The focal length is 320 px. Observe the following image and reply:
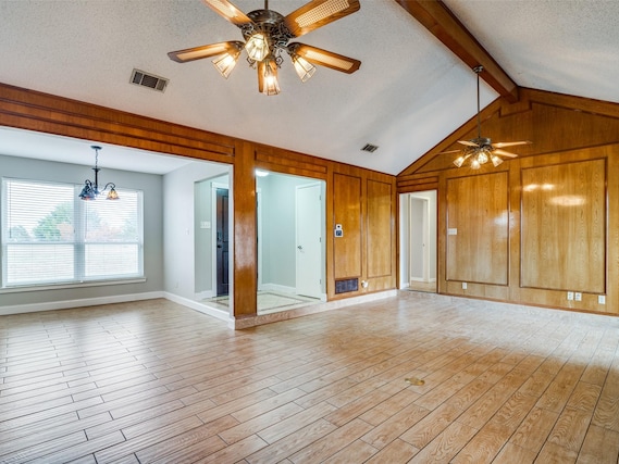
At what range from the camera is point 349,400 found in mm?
2559

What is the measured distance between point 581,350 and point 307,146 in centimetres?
456

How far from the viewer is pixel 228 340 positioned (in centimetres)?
407

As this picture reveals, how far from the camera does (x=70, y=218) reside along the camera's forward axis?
241 inches

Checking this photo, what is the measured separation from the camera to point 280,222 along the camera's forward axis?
24.3ft

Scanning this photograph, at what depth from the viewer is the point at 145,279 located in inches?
271

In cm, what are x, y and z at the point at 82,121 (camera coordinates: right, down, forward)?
(-239, -117, 339)

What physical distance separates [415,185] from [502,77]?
264cm

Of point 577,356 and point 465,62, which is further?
point 465,62

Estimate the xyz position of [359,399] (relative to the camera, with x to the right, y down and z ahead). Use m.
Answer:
(0.40, 1.35, 2.58)

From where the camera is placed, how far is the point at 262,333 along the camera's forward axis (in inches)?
173

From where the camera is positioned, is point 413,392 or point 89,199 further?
point 89,199

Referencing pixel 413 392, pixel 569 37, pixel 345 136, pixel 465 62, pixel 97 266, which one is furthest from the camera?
pixel 97 266

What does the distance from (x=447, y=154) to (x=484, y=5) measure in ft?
11.5

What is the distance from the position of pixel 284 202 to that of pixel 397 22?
444cm

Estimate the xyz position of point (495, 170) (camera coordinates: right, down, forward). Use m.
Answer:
(3.42, -1.14, 5.84)

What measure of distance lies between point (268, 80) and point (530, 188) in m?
5.15

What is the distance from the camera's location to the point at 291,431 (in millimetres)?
2146

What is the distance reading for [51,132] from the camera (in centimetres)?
324

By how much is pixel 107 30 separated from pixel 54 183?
444cm

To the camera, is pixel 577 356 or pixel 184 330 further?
pixel 184 330

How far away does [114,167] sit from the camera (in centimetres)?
647

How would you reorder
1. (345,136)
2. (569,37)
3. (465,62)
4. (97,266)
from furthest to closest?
(97,266) → (345,136) → (465,62) → (569,37)
